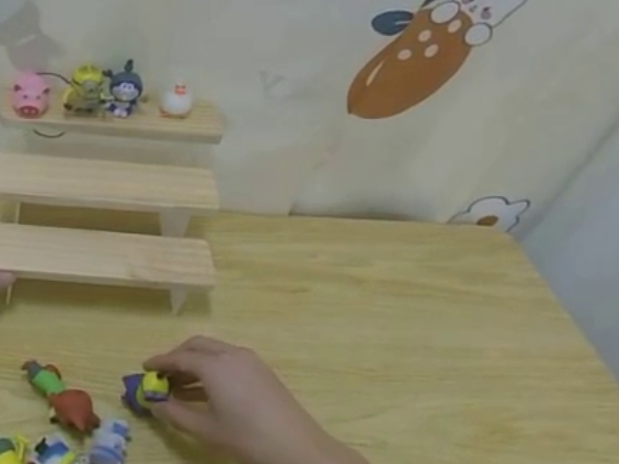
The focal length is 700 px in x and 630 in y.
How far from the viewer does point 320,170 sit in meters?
0.765

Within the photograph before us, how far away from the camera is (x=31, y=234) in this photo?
598 millimetres

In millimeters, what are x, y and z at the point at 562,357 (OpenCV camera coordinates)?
(210, 118, 790)

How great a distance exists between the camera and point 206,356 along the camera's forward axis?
52.5 centimetres

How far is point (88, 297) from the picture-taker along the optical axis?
630 millimetres

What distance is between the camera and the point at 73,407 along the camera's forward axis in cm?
52.8

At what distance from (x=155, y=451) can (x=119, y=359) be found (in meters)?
0.080

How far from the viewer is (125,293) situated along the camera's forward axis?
2.120 feet

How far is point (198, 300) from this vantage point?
0.675 meters

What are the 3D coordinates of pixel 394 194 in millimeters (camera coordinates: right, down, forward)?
(85, -46, 838)

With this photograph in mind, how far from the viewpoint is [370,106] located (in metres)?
0.700

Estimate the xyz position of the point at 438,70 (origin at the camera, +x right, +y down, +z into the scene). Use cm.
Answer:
(11.4, -16.5, 71.2)

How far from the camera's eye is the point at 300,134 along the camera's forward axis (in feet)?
2.330
